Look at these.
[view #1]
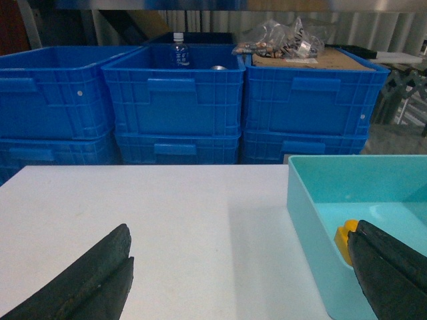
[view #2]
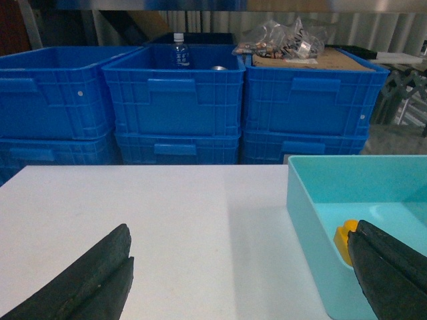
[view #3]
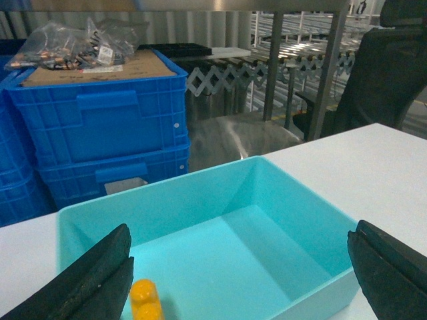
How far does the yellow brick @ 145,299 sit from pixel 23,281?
~8.2 in

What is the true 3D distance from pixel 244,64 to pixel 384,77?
~29.6 in

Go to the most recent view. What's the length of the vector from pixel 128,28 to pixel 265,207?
~25.9 in

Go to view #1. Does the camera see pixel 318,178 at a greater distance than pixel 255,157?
No

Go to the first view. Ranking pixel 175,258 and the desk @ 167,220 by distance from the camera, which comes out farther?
The desk @ 167,220

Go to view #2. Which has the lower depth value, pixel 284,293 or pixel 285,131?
Pixel 284,293

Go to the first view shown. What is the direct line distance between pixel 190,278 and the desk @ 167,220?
~5.0 in

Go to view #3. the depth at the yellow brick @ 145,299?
~11.1 in

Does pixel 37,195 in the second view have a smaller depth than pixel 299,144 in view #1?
Yes

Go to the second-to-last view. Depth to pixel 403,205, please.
~19.8 in

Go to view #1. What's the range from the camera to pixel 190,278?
~14.5 in

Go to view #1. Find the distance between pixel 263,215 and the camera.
~18.9 in

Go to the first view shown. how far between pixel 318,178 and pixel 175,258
~11.0 in

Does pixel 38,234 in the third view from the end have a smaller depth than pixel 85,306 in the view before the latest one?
No

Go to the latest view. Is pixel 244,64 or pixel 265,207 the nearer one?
Pixel 265,207

